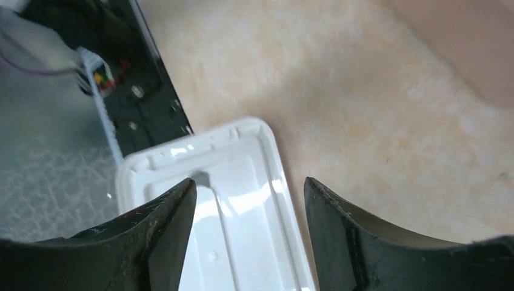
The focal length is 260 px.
Question: Is the white lid at (200, 157) located on the left relative to the gripper in this image?
Answer: yes

Question: Does the TCP fall short of the white lid at (200, 157) after 6.3 inches along its heading?
Answer: no

